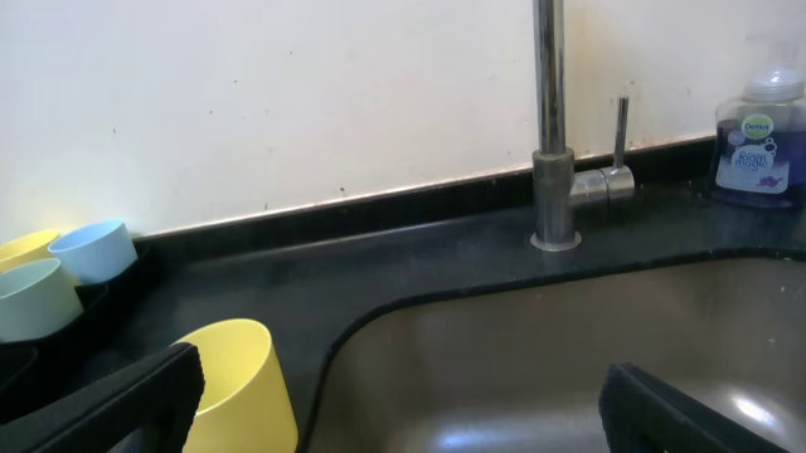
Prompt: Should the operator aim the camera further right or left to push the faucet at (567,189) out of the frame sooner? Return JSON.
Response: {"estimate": "left"}

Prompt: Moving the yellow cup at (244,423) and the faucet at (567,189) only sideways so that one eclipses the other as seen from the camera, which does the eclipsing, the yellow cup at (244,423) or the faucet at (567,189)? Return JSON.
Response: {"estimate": "the yellow cup"}

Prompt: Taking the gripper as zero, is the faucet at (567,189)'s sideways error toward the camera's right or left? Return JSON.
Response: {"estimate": "right"}

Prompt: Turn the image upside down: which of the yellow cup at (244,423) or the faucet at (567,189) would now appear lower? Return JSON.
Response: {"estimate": "the faucet"}

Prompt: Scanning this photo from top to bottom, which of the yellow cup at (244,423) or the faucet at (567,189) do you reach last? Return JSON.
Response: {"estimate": "the yellow cup"}

